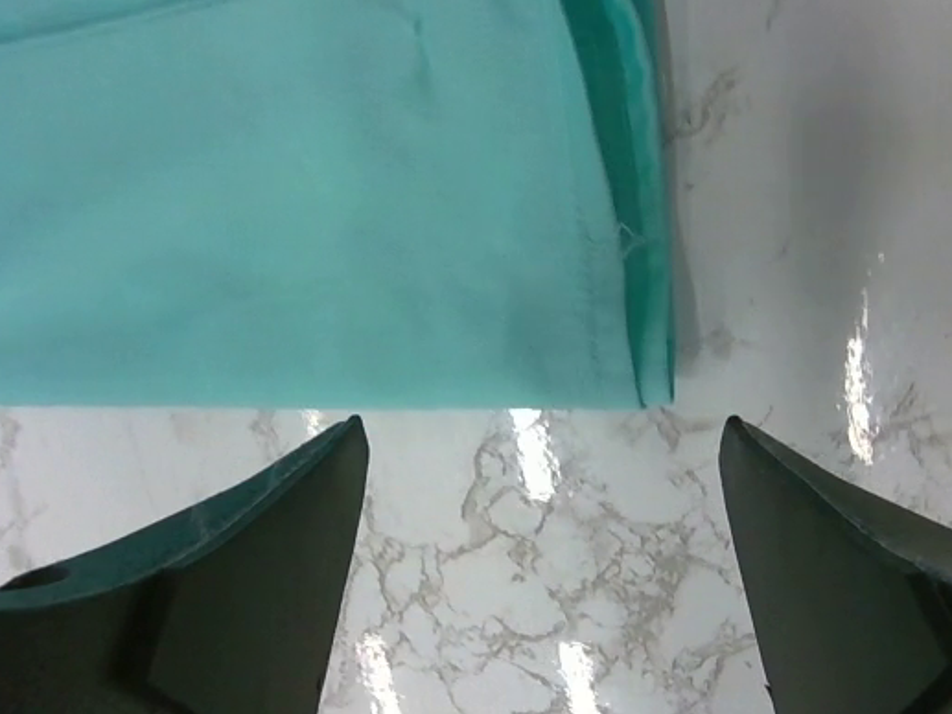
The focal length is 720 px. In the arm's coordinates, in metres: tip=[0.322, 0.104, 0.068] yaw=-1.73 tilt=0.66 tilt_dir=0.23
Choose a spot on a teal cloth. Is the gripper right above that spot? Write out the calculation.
Teal cloth: at (306, 149)
Spot straight below the gripper: (592, 374)
Error right in the picture ≈ -0.085 m
Error up in the picture ≈ 0.058 m
Picture right, in the arm's axes = (cos(yaw), sin(yaw)) = (cos(-1.73), sin(-1.73)) = (-0.159, -0.987)
Picture up, in the arm's axes = (-sin(yaw), cos(yaw)) = (0.987, -0.159)
Move = error right · picture right + error up · picture up = -0.085 · (-0.159, -0.987) + 0.058 · (0.987, -0.159) = (0.071, 0.075) m
Goal = tip + move = (0.322, 0.104) + (0.071, 0.075) = (0.393, 0.179) m
Length of the move = √(0.071² + 0.075²) = 0.103 m
Lined up (within 0.02 m)? 0.103 ≥ 0.02, so no
